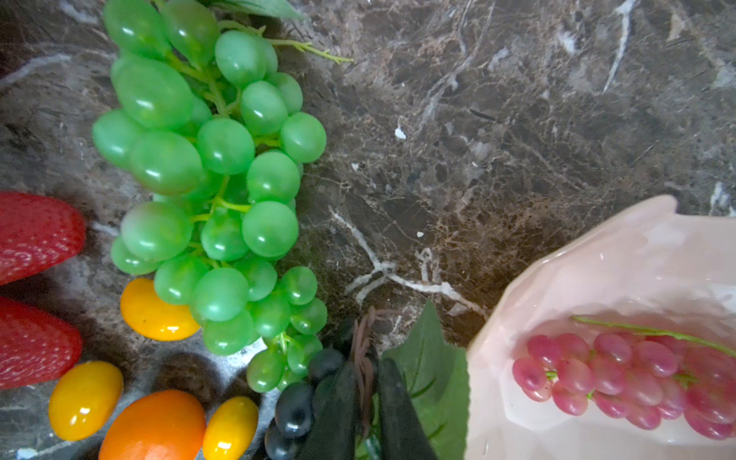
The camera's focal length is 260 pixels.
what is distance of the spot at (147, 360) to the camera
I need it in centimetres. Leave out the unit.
14.4

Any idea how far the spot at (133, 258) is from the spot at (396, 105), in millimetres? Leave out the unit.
140

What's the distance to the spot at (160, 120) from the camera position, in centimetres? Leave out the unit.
7.6

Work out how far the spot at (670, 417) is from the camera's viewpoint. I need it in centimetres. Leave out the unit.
15.1

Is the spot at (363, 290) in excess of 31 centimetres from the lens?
No.

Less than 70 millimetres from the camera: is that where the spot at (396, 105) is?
No.

